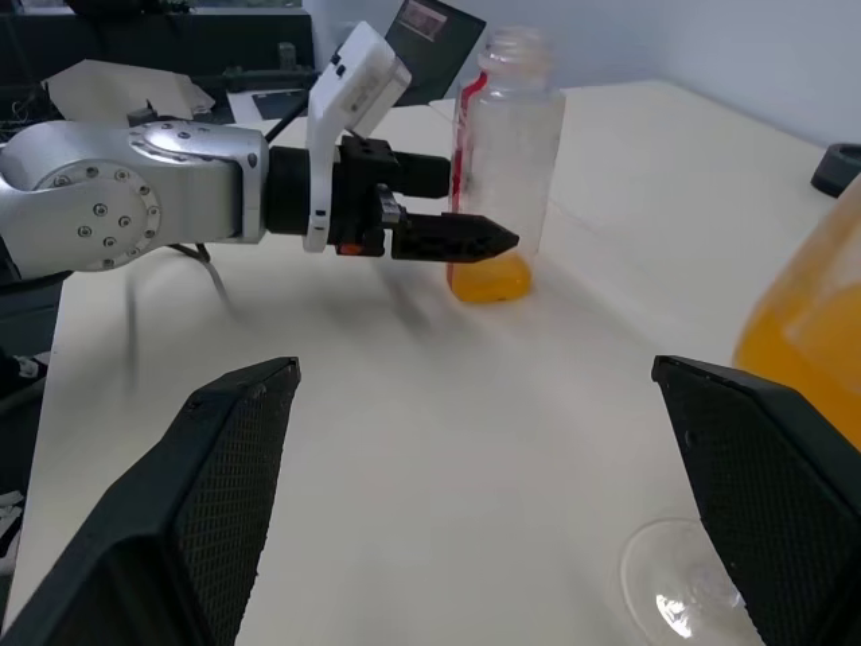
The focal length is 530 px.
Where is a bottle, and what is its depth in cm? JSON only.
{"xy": [509, 115], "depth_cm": 27.3}
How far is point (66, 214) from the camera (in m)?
0.233
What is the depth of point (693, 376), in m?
0.089
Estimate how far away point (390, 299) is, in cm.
33.3
